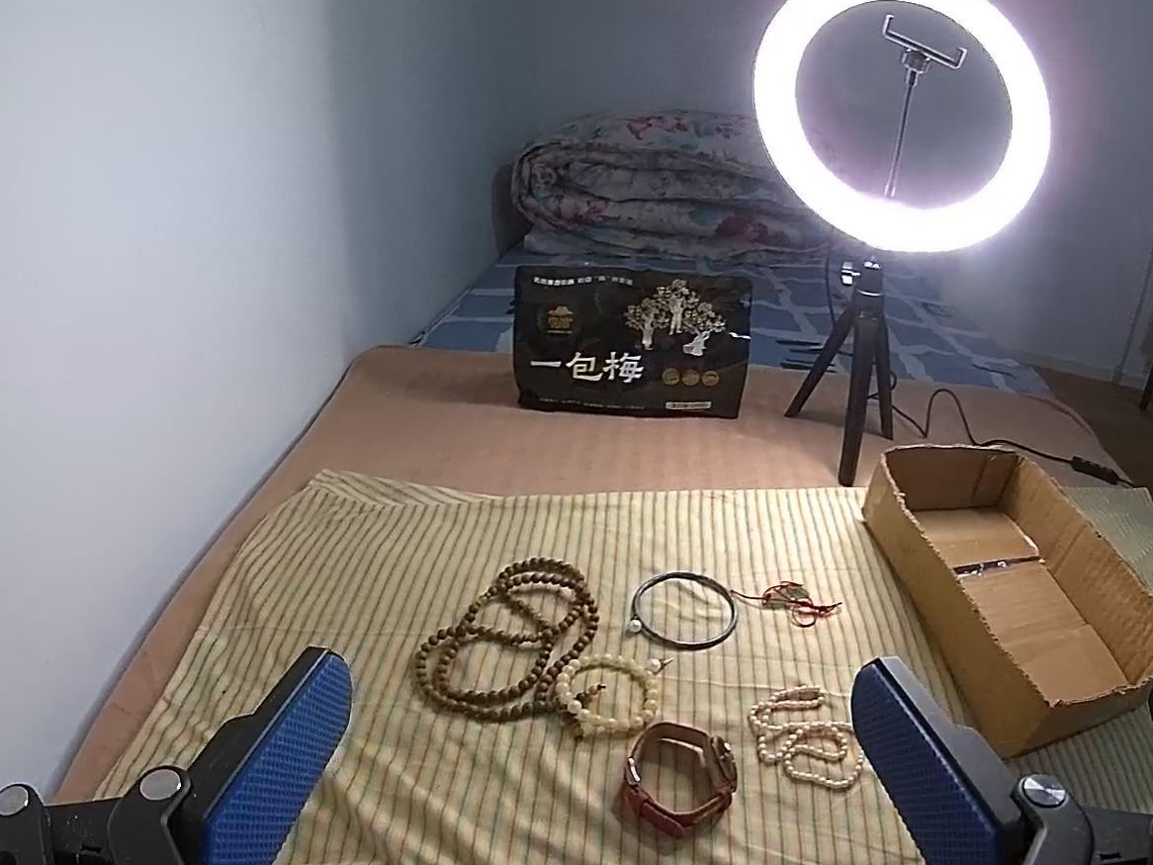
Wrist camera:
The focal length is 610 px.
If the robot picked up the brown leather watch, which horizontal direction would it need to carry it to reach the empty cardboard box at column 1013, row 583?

right

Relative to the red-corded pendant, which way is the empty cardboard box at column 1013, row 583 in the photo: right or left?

right

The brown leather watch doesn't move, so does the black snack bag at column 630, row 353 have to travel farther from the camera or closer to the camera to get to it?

closer

